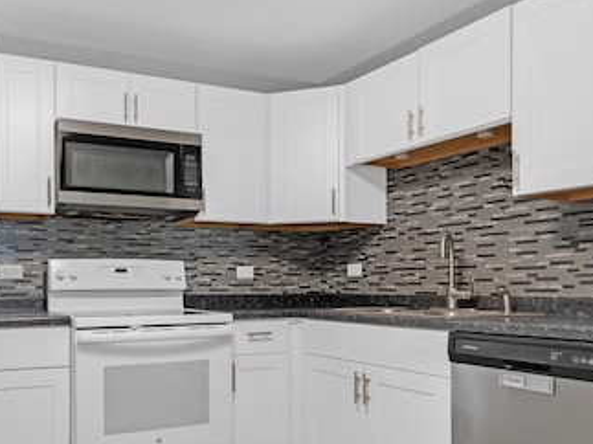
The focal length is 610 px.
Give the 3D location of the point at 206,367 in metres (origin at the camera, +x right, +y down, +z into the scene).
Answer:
(-0.44, 0.71, 2.92)

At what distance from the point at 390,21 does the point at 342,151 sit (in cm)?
72

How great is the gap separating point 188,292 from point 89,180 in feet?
3.26

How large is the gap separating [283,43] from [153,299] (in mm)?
1654

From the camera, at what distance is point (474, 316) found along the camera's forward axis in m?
2.84

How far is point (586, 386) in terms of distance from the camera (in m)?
1.94

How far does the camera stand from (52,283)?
306 centimetres

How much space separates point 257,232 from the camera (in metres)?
3.96

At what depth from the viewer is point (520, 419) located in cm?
211

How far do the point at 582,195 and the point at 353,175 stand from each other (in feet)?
4.33

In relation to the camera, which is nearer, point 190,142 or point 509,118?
point 509,118

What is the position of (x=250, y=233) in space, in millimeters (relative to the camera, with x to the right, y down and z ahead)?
(-306, 80, 3935)

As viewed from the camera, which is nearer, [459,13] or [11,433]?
[11,433]

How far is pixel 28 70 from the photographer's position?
2942 millimetres

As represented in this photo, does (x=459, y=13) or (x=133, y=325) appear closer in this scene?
(x=133, y=325)

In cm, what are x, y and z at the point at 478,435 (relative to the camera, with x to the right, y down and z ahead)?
(63, 76, 225)

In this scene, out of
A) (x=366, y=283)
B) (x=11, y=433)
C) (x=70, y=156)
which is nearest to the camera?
(x=11, y=433)

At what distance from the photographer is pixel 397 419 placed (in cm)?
266

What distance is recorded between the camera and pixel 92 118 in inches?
122

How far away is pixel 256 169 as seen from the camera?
143 inches

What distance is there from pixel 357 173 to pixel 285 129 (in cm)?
49

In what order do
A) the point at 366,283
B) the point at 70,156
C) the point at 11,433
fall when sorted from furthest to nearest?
the point at 366,283, the point at 70,156, the point at 11,433

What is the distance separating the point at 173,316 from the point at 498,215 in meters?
1.62
